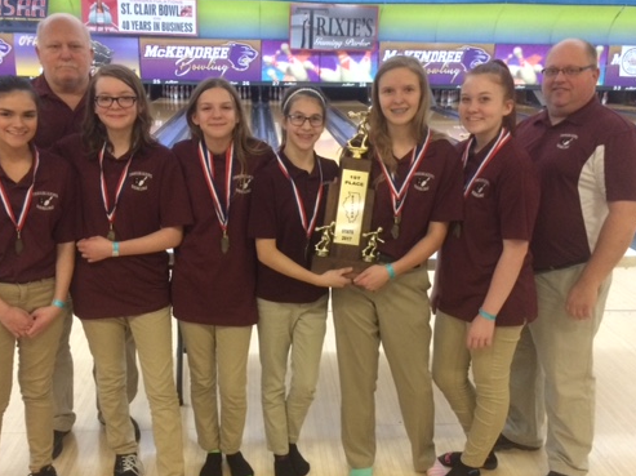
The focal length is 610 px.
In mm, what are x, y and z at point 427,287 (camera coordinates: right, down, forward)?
(301, 135, 1685)

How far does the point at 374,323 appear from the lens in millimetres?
1698

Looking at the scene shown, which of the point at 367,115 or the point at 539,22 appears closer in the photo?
the point at 367,115

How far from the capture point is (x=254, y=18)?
26.6 ft

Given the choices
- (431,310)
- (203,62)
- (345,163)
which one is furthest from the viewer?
(203,62)

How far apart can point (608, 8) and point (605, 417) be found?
7926mm

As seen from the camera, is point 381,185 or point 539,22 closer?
point 381,185

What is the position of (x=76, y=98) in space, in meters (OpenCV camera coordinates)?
(-0.73, -0.42, 1.85)

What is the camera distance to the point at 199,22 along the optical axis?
314 inches

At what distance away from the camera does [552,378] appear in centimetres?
175

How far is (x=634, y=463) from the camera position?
6.22ft

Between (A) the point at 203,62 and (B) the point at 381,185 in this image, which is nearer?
(B) the point at 381,185

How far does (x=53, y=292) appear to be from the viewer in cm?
158

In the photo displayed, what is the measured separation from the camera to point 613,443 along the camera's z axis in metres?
2.00

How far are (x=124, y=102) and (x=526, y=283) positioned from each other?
1.14 meters

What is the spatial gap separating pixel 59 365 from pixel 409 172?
1.24 metres

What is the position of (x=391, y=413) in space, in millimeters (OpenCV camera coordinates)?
(262, 626, 2183)

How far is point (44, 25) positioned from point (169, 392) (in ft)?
3.80

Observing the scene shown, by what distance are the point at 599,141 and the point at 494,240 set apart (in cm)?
38

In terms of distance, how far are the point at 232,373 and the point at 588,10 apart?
855cm

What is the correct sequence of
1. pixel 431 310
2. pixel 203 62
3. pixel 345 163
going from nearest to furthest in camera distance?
pixel 345 163
pixel 431 310
pixel 203 62

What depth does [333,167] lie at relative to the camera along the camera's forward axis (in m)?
1.66

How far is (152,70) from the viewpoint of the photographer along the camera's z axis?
8123mm
